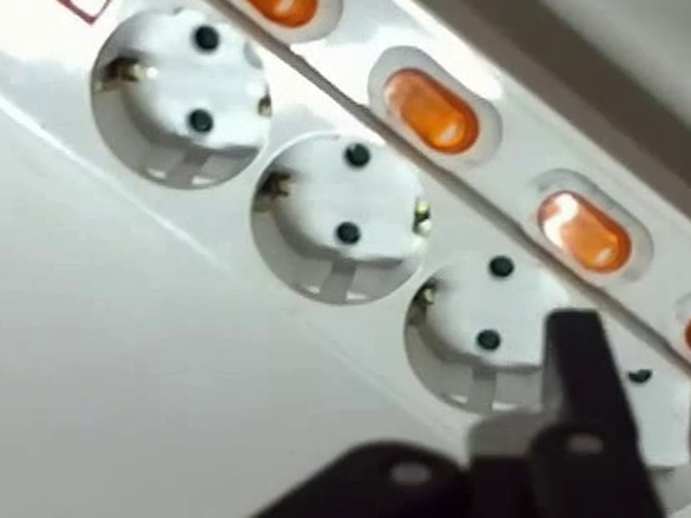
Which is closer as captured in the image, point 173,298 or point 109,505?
point 173,298

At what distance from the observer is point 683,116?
0.934 ft

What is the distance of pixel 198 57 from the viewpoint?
0.28m

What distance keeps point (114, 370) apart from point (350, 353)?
85mm

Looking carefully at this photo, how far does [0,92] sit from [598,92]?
5.27 inches

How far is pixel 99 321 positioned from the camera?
33.3 centimetres

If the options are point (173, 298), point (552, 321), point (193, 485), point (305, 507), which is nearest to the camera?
point (305, 507)

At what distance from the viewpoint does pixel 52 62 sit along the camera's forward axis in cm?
26.2

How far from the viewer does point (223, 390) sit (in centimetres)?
33.5

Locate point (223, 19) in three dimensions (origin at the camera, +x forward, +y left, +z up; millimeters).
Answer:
(254, 25, 49)

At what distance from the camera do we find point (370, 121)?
0.853ft

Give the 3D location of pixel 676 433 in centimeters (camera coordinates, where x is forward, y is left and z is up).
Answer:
(28.5, -7.8, -4.1)

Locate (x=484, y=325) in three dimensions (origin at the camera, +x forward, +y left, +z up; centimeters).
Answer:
(28.8, -3.3, -1.6)

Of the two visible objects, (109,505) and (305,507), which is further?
(109,505)

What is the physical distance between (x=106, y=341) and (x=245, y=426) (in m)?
0.04

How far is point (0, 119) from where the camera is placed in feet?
1.03

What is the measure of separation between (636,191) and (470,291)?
0.155 feet

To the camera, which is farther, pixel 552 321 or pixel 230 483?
pixel 230 483

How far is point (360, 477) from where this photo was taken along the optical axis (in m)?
0.12

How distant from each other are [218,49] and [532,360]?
0.334 feet

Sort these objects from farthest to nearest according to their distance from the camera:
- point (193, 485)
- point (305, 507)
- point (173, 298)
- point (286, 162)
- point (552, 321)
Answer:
point (193, 485) > point (173, 298) > point (286, 162) > point (552, 321) > point (305, 507)

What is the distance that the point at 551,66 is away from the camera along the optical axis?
28.6 cm

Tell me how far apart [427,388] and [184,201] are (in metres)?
0.07
